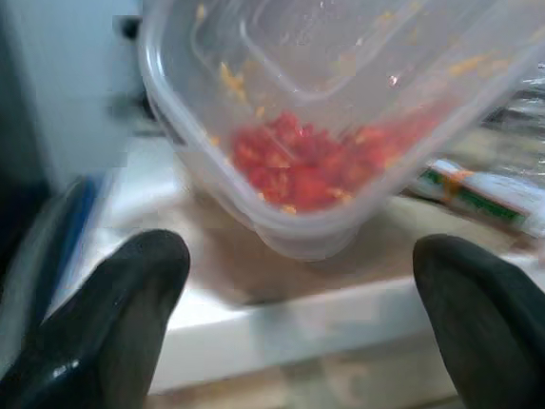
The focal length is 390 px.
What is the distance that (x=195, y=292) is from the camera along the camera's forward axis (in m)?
0.185

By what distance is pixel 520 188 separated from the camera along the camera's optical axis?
228 millimetres

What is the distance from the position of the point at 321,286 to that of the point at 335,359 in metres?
0.057

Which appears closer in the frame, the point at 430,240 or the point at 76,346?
the point at 76,346

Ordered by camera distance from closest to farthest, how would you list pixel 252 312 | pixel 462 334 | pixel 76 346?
1. pixel 76 346
2. pixel 462 334
3. pixel 252 312

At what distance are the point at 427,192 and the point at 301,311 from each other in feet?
0.513

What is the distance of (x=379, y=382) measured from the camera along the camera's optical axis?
0.233m

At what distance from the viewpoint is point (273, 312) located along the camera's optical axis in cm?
17.5

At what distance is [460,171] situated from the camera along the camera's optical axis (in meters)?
0.266

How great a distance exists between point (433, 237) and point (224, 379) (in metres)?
0.133

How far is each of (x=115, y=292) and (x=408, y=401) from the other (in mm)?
239

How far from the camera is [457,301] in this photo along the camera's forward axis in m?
0.080

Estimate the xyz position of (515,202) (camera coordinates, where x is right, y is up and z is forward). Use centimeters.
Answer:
(14.1, 0.1, 22.3)

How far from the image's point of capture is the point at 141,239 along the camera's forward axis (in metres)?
0.089

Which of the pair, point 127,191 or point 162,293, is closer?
point 162,293

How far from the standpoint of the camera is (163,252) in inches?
3.36

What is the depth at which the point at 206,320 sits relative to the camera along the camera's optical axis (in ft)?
0.557

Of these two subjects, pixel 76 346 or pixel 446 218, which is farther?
pixel 446 218

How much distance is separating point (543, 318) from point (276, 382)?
6.89 inches

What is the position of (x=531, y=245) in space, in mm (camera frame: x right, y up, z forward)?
(148, -24, 219)

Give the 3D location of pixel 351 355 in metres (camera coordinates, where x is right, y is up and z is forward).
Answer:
(0.045, -0.086, 0.216)

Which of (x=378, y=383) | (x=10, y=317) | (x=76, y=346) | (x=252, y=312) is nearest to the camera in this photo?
(x=76, y=346)

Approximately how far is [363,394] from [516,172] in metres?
0.210
